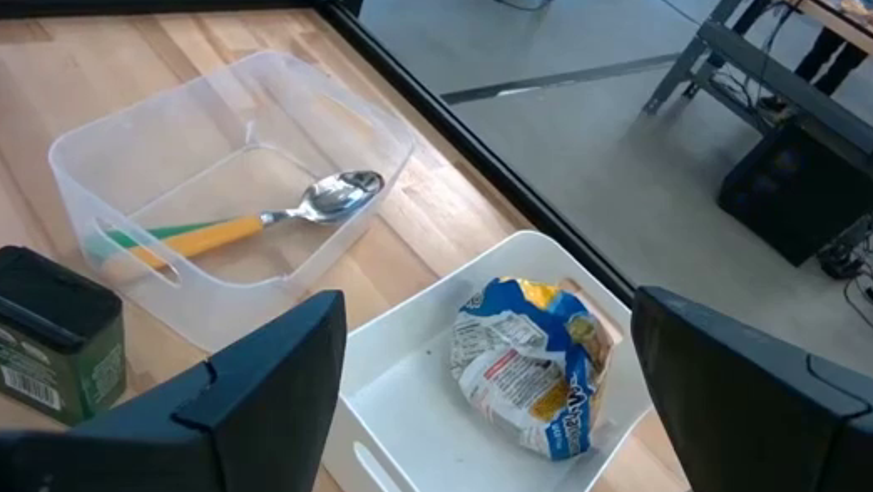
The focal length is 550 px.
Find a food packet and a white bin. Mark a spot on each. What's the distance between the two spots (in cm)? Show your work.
Food packet: at (529, 353), depth ≈ 31.0 cm
White bin: at (209, 154), depth ≈ 41.3 cm
Offset in the image plane ≈ 26.1 cm
Depth offset = 41.3 − 31.0 = 10.3 cm
Total distance = √(offset in the image plane² + depth offset²) = √(26.1² + 10.3²) = 28.1 cm
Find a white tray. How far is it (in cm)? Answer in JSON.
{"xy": [428, 471], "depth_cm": 32.1}
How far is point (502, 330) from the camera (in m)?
0.309
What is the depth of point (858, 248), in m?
2.653
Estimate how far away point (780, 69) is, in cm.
236.8
